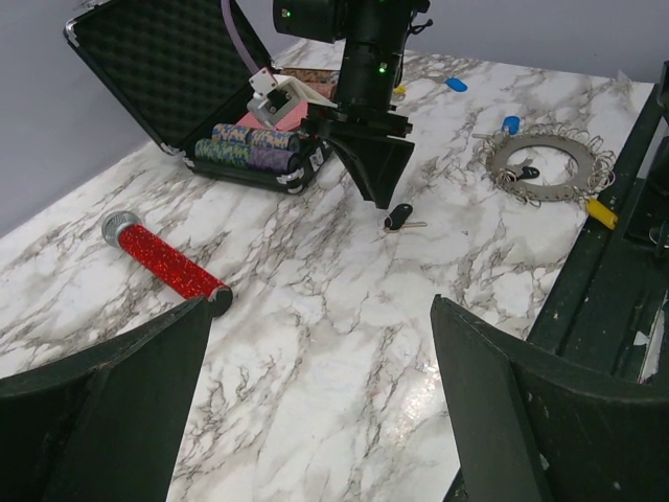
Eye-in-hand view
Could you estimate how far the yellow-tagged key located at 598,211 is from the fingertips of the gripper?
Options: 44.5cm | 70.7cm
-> 44.5cm
